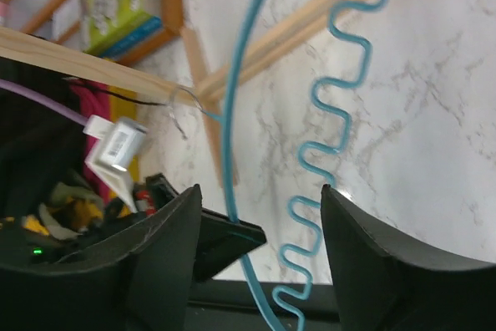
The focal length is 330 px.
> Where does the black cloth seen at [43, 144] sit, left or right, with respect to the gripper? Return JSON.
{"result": "left"}
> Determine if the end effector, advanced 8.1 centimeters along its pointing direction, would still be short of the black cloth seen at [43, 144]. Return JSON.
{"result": true}
